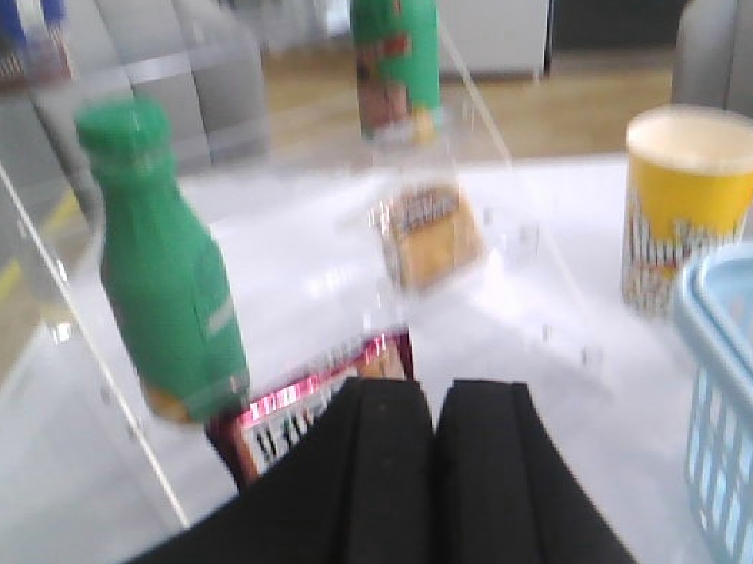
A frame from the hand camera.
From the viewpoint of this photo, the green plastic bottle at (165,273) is 14.8 in away.
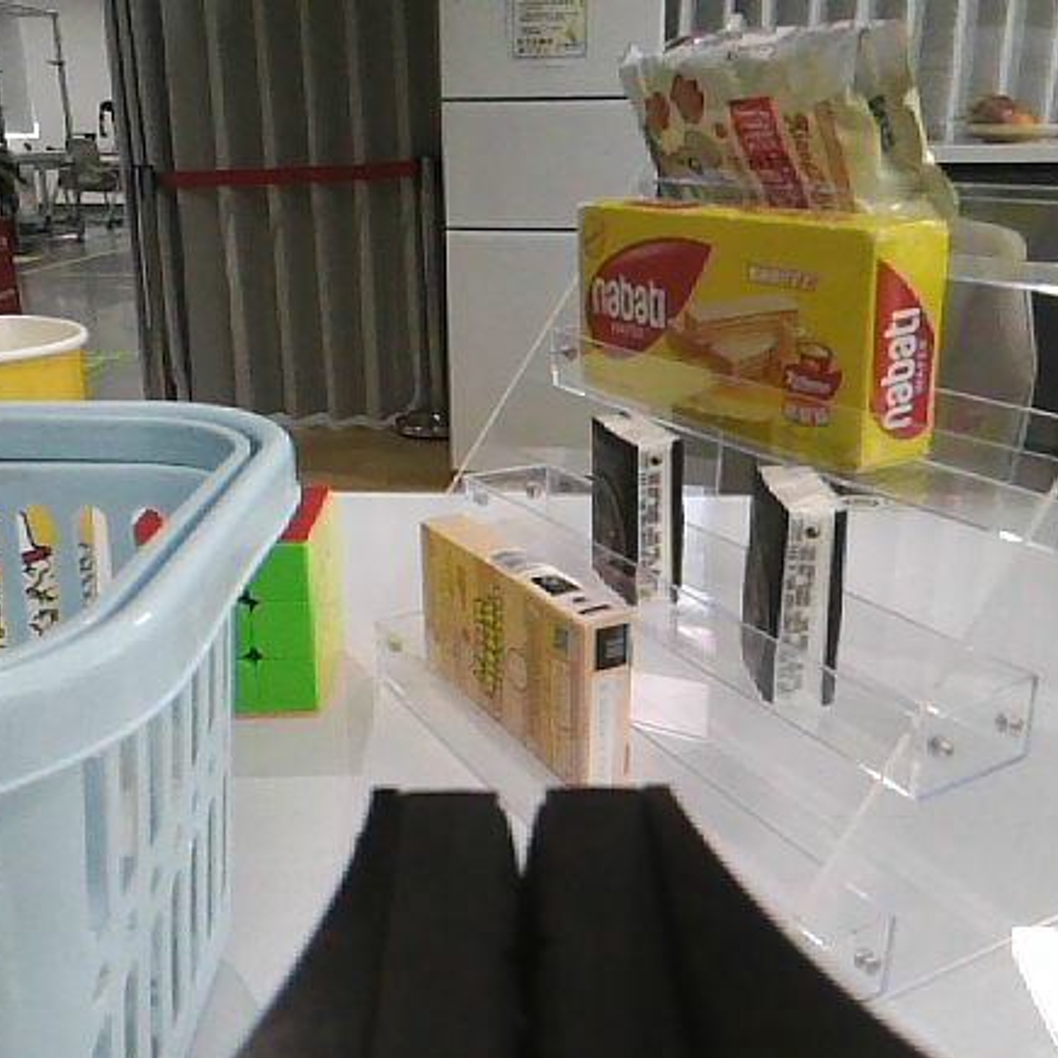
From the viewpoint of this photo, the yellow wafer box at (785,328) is 18.6 in away.
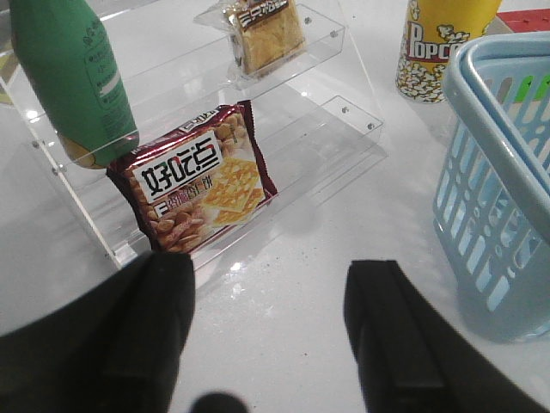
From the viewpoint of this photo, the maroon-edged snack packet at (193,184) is 15.0 in away.
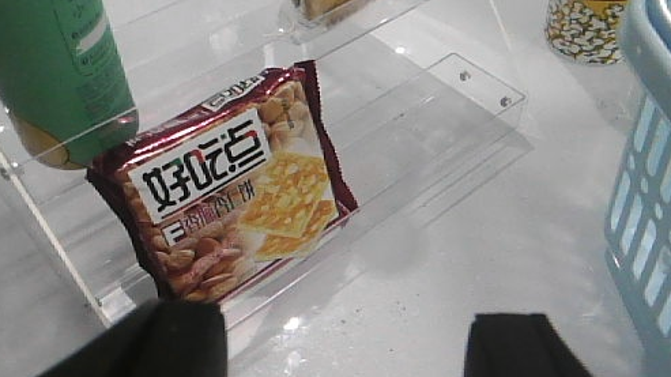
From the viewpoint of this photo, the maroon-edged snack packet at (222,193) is 14.9 in away.
